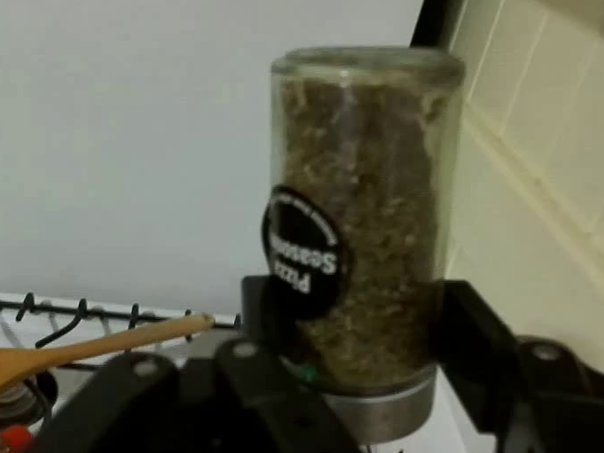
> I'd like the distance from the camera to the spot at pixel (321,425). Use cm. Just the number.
9.5
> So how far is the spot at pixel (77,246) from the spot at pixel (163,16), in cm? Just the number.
28.0
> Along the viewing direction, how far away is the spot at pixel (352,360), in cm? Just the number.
14.7
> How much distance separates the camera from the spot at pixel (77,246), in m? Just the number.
0.733
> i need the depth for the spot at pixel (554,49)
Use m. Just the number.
0.549
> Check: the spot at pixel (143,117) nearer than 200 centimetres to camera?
Yep.
